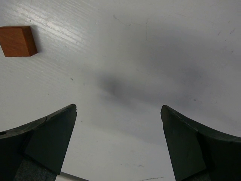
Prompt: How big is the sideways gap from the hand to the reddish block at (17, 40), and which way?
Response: 10.5 centimeters to the left

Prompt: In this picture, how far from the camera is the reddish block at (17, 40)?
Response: about 15.2 centimeters

